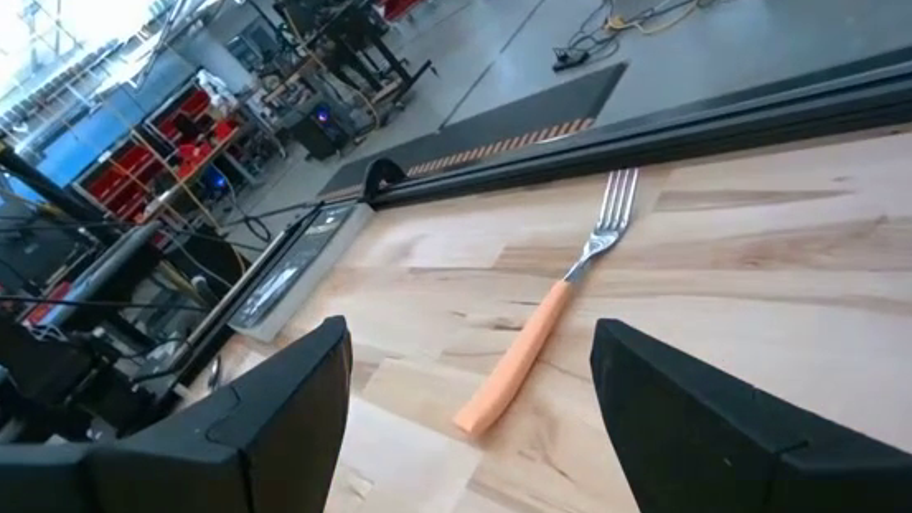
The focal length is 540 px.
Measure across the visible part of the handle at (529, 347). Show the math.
Actual size ~ 10.7 cm
Endpoints: (466, 431), (572, 291)
Apparent size = sqrt((572 - 466)**2 + (431 - 291)**2) = 176 px
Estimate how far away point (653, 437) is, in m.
0.084
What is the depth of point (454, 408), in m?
0.334
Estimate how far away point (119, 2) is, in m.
4.371
